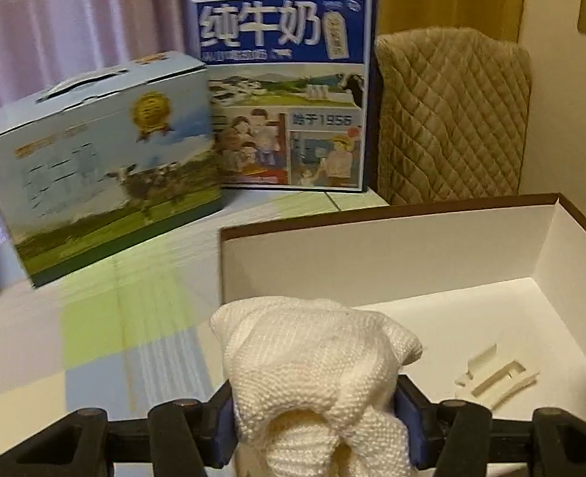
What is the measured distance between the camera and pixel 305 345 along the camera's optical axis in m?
0.134

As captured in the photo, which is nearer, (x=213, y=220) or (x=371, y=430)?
(x=371, y=430)

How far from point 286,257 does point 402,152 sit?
0.413m

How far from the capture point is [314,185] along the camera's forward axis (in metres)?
0.614

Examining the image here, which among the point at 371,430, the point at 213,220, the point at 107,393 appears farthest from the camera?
the point at 213,220

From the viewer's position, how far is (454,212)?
0.388 m

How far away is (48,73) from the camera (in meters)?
1.183

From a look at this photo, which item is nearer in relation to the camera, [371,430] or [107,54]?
[371,430]

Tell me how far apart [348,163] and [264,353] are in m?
0.481

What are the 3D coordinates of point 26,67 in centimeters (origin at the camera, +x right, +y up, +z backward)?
(-83.5, 54.9, -112.2)

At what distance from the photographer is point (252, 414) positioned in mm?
121

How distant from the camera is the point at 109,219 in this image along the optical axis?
19.76 inches

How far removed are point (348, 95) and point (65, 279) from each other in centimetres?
41.8

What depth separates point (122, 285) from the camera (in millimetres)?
484

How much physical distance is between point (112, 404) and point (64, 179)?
0.816ft

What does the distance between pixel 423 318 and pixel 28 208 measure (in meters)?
0.445

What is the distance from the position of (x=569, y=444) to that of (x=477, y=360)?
283 mm

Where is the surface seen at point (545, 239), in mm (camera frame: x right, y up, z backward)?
(275, 4, -426)

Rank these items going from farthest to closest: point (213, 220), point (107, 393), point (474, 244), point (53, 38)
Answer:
point (53, 38) > point (213, 220) > point (474, 244) > point (107, 393)

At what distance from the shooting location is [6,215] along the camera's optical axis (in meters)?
0.418

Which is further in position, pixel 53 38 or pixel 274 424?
pixel 53 38

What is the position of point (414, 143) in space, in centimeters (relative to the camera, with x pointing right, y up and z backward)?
(20.5, 16.4, -72.0)

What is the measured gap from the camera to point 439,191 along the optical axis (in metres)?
0.808
